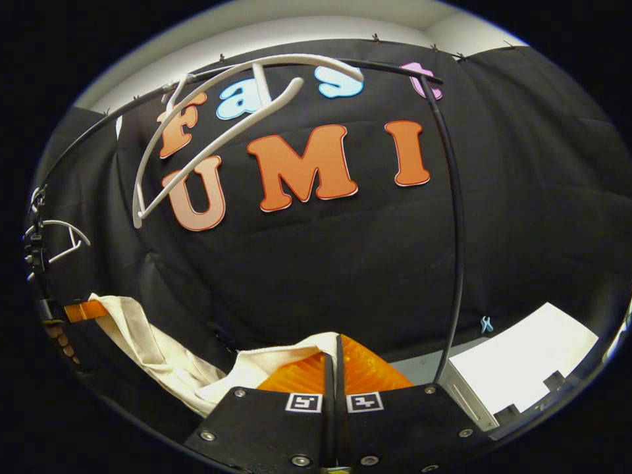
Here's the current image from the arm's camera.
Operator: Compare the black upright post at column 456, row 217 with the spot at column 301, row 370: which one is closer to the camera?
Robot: The spot at column 301, row 370, I think.
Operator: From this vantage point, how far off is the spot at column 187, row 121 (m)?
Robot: 0.658 meters, roughly.
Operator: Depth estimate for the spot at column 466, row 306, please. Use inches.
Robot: The spot at column 466, row 306 sits about 33.9 inches away.
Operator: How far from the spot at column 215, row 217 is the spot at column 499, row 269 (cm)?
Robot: They're about 142.1 centimeters apart.
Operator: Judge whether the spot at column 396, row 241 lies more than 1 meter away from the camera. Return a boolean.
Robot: false
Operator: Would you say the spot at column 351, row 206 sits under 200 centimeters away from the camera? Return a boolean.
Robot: true
